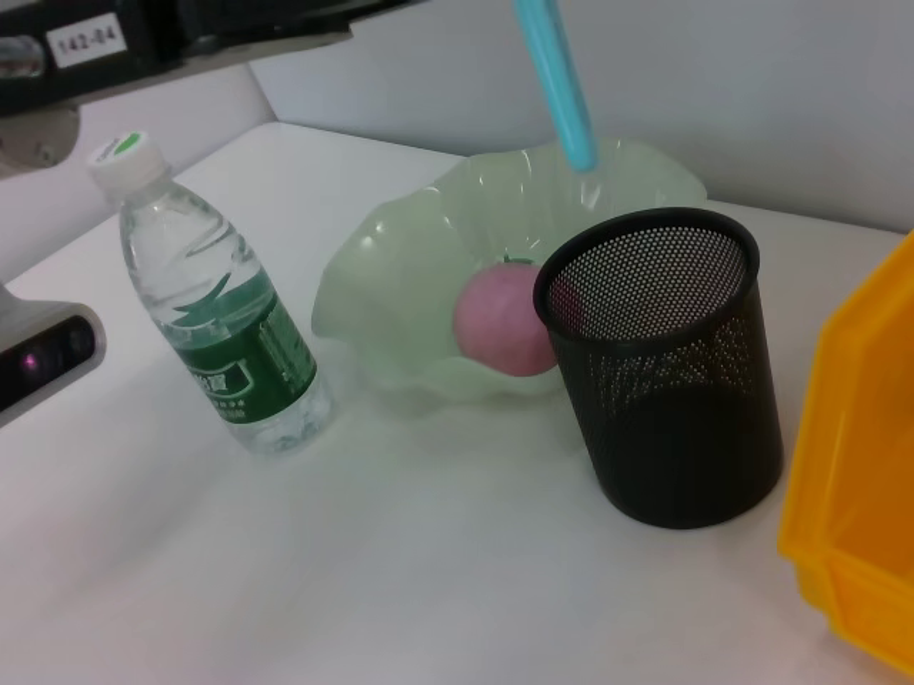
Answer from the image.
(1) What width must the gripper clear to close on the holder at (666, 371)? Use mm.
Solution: 75 mm.
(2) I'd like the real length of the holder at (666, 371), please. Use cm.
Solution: 12.9 cm.
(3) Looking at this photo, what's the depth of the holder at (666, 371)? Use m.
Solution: 0.301 m.
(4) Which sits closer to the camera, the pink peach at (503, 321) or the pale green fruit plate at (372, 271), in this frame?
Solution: The pink peach.
